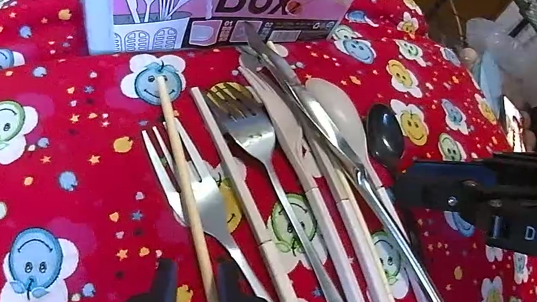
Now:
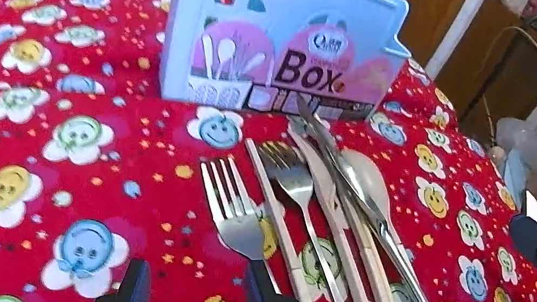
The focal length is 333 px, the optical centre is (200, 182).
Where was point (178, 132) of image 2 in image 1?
[111, 94]
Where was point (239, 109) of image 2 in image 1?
[178, 49]
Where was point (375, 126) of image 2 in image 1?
[339, 43]
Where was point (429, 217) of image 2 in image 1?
[408, 147]
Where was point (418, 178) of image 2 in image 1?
[393, 102]
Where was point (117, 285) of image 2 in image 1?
[77, 297]
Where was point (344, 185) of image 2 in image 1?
[310, 127]
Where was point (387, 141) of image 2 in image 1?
[354, 61]
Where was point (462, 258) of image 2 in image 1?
hidden
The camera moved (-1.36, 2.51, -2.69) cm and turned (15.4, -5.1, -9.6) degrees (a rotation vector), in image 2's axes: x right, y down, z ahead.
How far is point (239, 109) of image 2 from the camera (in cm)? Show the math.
In image 1: (178, 49)
Lens distortion: too large to triangulate
Estimated depth ~ 23.3 cm
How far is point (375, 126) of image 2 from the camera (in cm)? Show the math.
In image 1: (339, 43)
Lens distortion: too large to triangulate
Estimated depth ~ 25.6 cm
